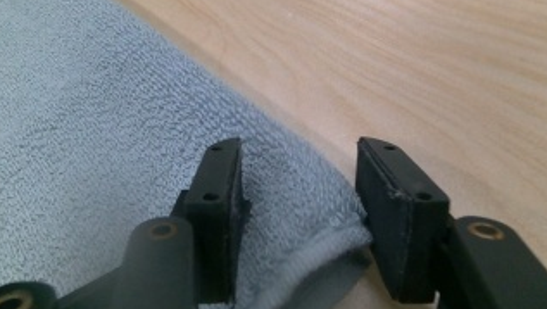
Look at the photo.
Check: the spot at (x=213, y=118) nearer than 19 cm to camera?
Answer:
Yes.
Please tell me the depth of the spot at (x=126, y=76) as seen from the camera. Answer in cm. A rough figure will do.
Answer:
16 cm.
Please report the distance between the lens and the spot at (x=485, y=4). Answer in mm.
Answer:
139 mm.
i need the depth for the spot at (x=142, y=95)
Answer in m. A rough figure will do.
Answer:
0.15 m.
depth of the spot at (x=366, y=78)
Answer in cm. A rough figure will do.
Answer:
14 cm.
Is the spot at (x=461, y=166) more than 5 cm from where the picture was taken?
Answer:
Yes.
